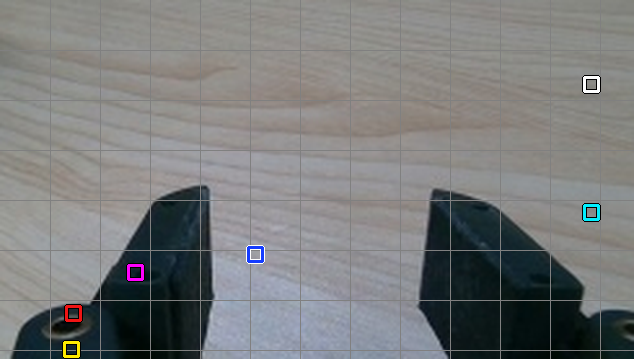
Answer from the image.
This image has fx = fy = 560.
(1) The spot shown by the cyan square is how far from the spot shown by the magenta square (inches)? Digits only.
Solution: 5.5
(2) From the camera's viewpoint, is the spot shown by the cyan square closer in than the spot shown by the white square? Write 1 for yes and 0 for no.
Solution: 1
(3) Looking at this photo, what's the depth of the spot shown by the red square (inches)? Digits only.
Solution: 2.7
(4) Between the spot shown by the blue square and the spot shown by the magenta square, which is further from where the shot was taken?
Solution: spot shown by the blue square
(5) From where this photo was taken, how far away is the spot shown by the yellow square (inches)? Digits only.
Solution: 2.5
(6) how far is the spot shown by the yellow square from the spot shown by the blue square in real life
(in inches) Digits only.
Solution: 3.9
